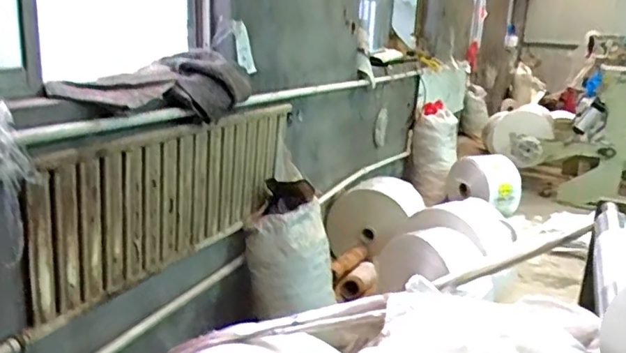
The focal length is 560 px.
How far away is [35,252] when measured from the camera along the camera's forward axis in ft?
4.152

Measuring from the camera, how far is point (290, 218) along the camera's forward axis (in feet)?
6.903

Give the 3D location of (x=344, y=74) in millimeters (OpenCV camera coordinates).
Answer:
(158, -507, 2761)

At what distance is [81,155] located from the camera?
1404mm

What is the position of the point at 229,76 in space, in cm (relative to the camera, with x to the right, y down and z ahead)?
(-27.7, -33.3, 185.0)

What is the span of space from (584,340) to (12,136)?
3.863ft

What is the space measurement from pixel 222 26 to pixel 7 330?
3.797ft

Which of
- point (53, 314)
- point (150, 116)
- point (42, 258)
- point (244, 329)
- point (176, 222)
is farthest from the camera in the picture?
point (176, 222)

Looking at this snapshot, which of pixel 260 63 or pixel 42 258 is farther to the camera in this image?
pixel 260 63

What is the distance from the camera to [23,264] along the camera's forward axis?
1247 mm

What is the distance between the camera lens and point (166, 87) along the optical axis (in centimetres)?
165.4

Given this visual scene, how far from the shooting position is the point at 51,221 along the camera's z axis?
4.262 ft

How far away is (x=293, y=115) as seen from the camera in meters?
2.296

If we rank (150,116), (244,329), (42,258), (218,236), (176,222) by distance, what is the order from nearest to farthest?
(244,329), (42,258), (150,116), (176,222), (218,236)

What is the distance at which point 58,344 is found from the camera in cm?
145.7

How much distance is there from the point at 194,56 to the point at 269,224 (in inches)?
27.47

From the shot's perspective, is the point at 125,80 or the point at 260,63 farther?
the point at 260,63

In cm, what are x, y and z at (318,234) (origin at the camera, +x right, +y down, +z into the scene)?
(2.3, 22.5, 217.1)

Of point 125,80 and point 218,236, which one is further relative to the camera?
point 218,236

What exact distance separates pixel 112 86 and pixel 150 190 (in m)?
0.344

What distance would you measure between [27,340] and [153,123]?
654 millimetres

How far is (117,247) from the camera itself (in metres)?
1.588

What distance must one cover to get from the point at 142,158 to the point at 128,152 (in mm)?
57
